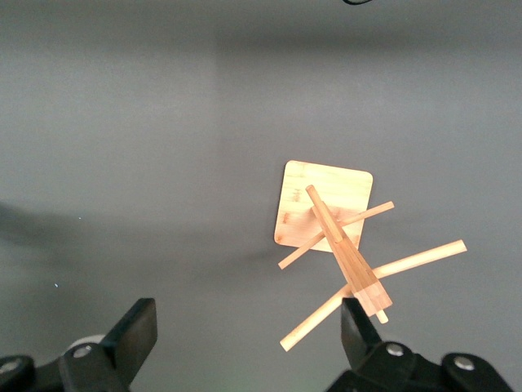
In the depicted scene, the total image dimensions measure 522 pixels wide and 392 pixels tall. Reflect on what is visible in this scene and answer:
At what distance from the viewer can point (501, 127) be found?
566mm

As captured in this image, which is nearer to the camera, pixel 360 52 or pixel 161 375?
pixel 360 52

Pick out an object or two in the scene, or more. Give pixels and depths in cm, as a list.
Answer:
- rack (326,217): 37.0 cm

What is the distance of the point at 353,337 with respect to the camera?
12.8 centimetres

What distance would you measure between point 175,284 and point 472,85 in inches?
26.32

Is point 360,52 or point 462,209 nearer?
point 360,52

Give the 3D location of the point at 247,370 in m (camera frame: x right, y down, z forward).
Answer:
(-0.034, 0.368, 0.666)

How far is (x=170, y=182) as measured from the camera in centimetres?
60.1

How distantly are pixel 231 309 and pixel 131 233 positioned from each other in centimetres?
25.5

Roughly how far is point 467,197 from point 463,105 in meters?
0.168

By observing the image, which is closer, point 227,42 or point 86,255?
point 227,42

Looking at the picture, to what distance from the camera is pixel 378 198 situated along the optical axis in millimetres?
595

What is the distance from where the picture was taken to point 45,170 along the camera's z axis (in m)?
0.604

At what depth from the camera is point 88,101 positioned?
579 millimetres

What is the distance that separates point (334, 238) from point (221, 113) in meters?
0.329

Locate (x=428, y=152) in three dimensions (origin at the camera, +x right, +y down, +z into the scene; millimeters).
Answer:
(304, -81, 578)

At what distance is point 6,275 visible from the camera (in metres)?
0.644

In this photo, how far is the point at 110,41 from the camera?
55.9cm
